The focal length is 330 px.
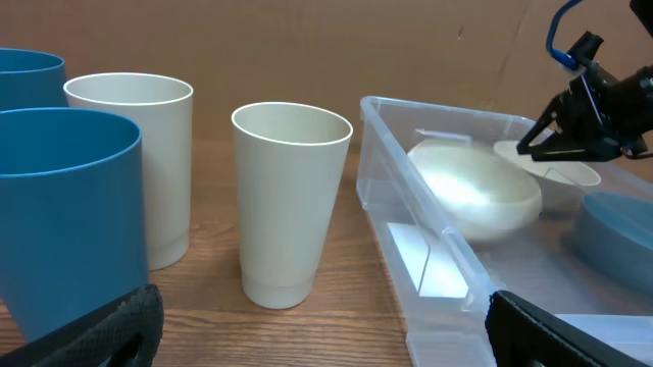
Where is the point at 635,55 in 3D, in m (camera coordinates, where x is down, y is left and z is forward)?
(-0.232, -0.551, 0.589)

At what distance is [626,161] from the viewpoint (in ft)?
2.238

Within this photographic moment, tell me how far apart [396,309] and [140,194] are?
0.802 ft

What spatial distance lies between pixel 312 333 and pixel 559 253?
1.174 ft

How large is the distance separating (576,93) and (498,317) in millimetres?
362

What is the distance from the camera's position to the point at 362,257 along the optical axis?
0.379 m

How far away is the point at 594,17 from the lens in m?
0.550

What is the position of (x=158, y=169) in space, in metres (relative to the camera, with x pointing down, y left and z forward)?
(-0.012, 0.137, 0.267)

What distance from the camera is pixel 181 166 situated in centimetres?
28.7

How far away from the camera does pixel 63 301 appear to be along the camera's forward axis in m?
0.189

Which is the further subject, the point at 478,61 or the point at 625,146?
the point at 478,61

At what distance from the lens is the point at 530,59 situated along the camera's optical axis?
57.8cm

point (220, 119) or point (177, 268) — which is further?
point (220, 119)

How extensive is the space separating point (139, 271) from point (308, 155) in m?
0.142

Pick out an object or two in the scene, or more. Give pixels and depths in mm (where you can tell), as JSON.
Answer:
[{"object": "bowl", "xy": [474, 189], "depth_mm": 448}, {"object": "container", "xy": [388, 194]}]

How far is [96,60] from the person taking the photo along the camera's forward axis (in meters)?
0.515

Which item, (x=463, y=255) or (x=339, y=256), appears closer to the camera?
(x=463, y=255)

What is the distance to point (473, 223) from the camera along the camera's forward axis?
1.216 ft
